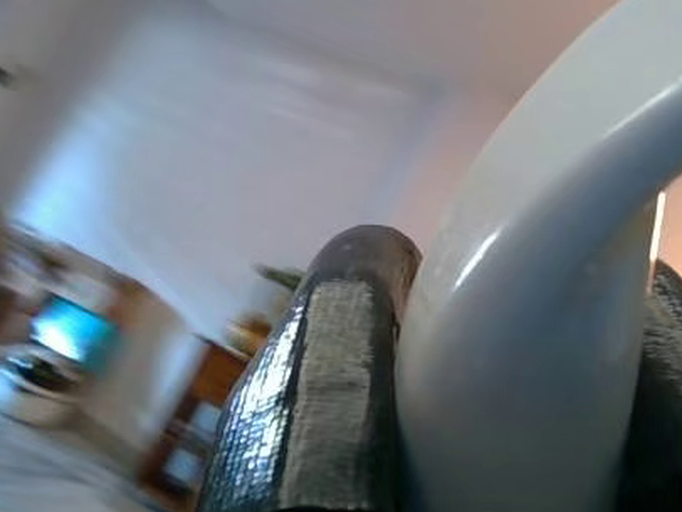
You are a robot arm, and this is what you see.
**I want to know how far point [466, 353] is from point [627, 10]. I need it in m. Digits only.**
0.038

**In this picture, how far from the camera is point [577, 395]? I need it in m. Digits only.**
0.055

**Could you work out the distance between point [674, 361] and point [254, 371]? I need it in m. Digits only.**
0.039

**depth from camera for point [627, 10]
I need it in m. Digits only.**
0.065

**Looking at this photo, what's the depth of point [254, 371]? I need it in m. Digits only.**
0.066

**What's the distance to point [674, 361] from the camera position? I need it in m. Digits only.**
0.061

**What's the range from the camera to point [377, 361]? I need it in m. Digits only.**
0.064

